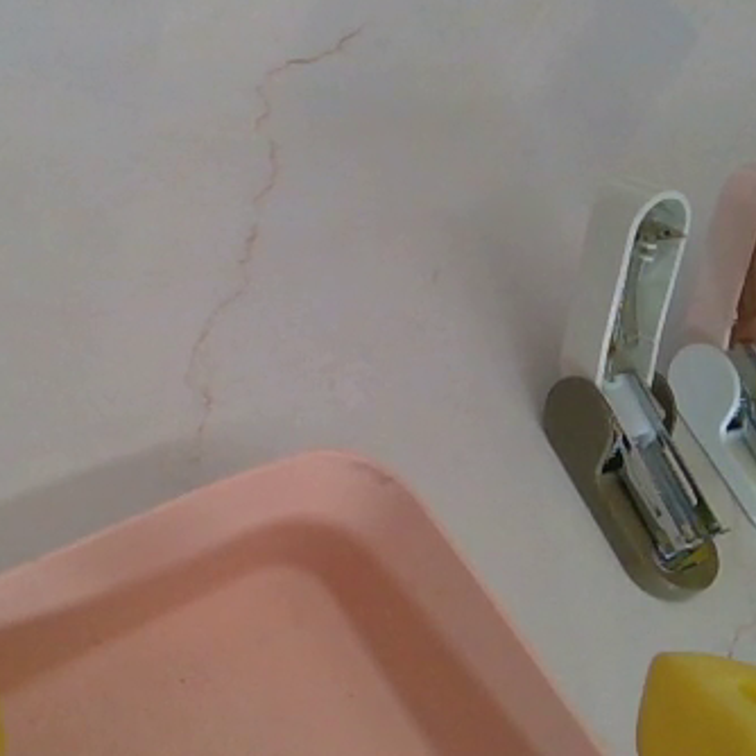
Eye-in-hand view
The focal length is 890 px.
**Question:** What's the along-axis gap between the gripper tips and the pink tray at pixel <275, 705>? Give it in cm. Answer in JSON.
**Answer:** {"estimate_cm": 7.4}

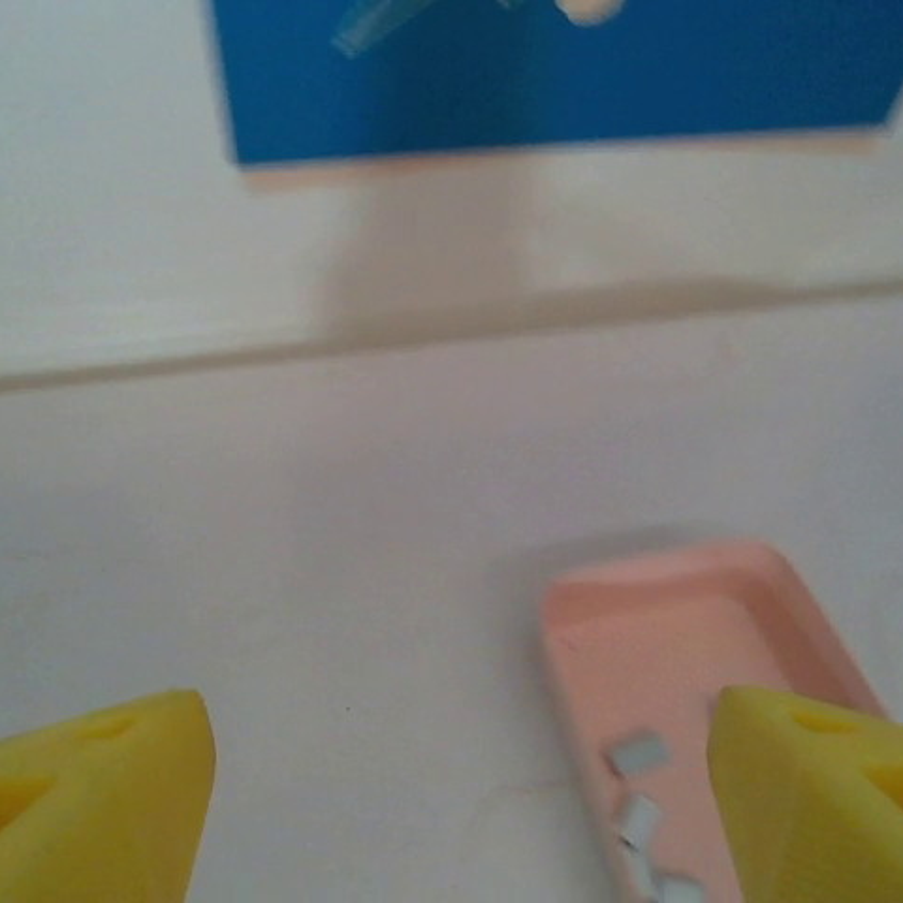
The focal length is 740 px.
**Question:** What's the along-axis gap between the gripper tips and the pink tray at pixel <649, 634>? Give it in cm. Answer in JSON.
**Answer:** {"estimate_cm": 22.6}

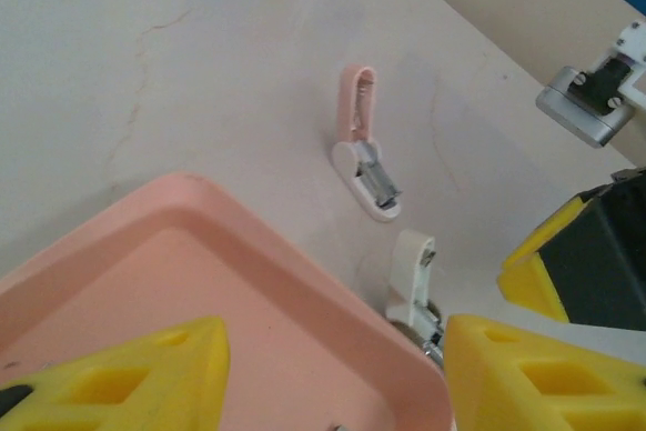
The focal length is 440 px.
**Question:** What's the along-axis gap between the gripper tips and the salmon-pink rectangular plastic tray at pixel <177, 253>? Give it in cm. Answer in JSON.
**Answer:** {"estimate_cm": 12.5}

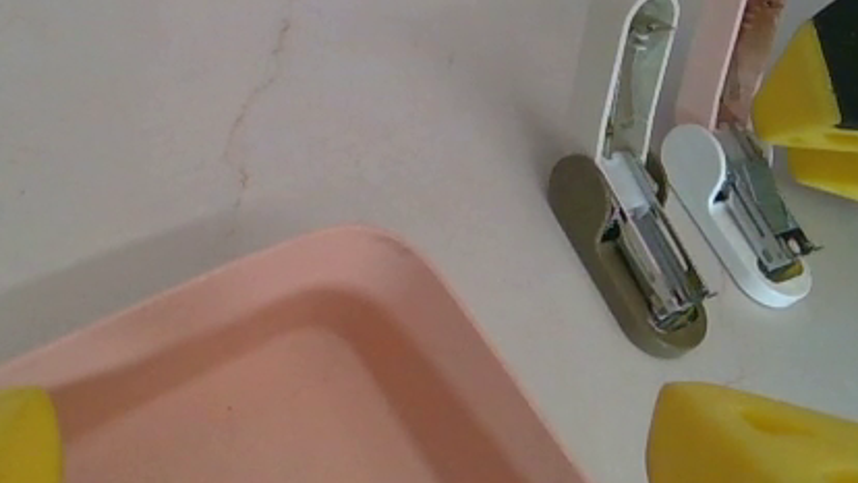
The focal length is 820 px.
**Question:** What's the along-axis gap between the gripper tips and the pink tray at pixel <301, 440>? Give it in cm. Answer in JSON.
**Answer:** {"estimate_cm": 7.5}

